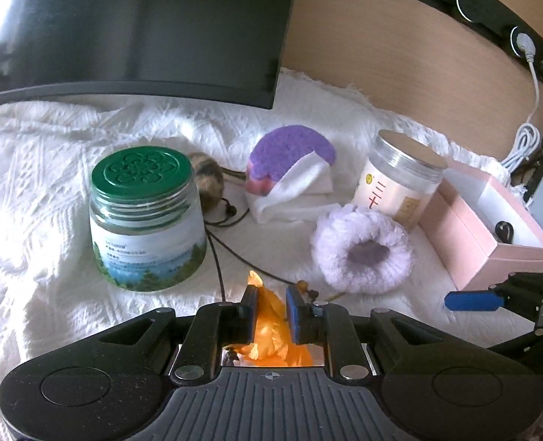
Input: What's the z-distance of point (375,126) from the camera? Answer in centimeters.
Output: roughly 36.1 cm
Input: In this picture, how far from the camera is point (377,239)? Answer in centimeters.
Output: roughly 18.4 cm
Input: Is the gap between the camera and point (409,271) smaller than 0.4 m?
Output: yes
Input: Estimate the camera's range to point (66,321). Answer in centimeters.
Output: roughly 14.1 cm
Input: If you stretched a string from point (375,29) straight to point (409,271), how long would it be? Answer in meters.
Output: roughly 0.347 m
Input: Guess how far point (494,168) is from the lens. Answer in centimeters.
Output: roughly 39.7 cm
